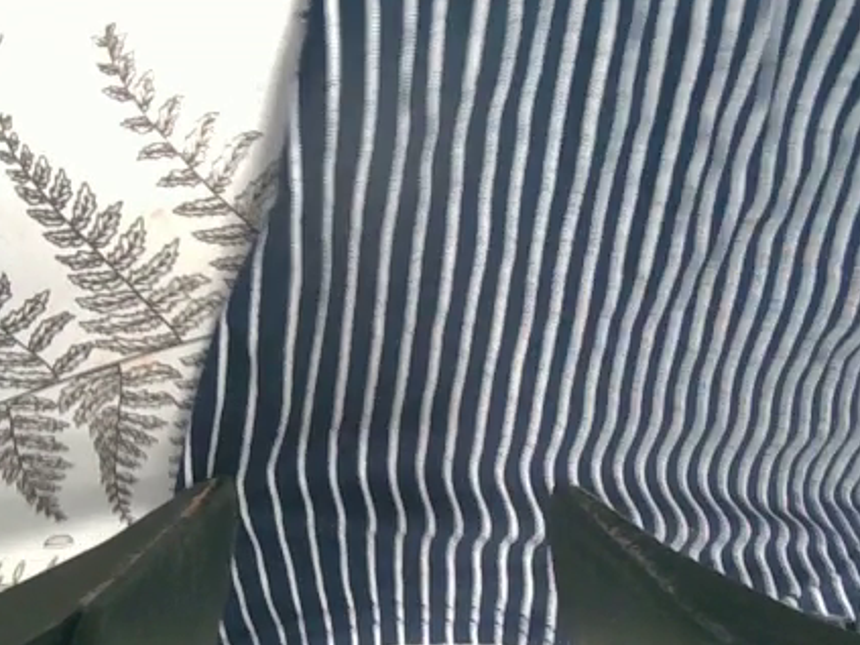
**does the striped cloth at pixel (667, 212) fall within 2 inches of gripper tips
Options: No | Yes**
No

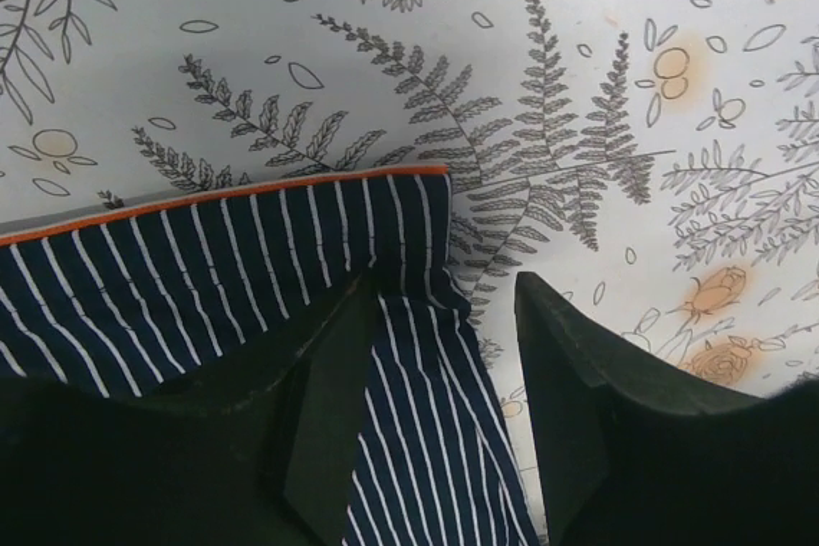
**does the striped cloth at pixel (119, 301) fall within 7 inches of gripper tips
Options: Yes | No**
Yes

